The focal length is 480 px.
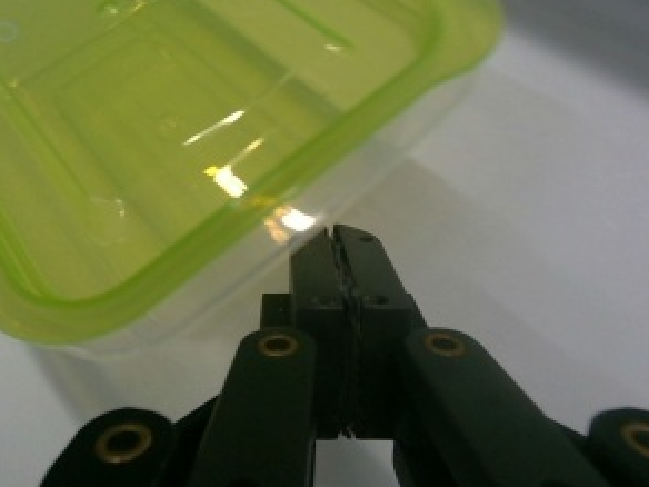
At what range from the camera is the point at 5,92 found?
0.173 meters

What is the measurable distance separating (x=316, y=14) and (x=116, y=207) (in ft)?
0.328

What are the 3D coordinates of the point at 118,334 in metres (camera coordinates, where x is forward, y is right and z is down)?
(0.127, -0.056, 0.025)

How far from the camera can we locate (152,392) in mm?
121

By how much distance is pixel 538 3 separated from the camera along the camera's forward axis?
169 mm

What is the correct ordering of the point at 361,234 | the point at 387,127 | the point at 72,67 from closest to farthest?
1. the point at 361,234
2. the point at 387,127
3. the point at 72,67

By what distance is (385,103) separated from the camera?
15.1 cm

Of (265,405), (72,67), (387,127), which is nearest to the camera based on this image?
(265,405)

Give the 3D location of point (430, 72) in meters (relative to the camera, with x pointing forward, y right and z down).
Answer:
(0.158, 0.034, -0.055)

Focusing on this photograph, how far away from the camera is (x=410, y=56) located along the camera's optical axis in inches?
6.46

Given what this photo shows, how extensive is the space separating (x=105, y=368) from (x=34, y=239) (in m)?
0.047

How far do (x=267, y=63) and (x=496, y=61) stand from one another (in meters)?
0.076

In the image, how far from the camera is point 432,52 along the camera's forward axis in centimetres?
16.2

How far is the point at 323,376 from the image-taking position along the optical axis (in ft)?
0.258

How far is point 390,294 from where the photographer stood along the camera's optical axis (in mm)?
82

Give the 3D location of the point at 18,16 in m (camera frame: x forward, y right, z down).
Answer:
(0.191, -0.128, -0.095)

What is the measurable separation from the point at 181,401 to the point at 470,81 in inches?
5.05

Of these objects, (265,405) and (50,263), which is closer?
(265,405)

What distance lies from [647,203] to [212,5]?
0.160 meters

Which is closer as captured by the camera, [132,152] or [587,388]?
[587,388]

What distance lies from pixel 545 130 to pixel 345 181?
6.3 cm

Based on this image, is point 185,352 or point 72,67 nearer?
point 185,352

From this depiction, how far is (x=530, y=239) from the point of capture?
0.431 feet
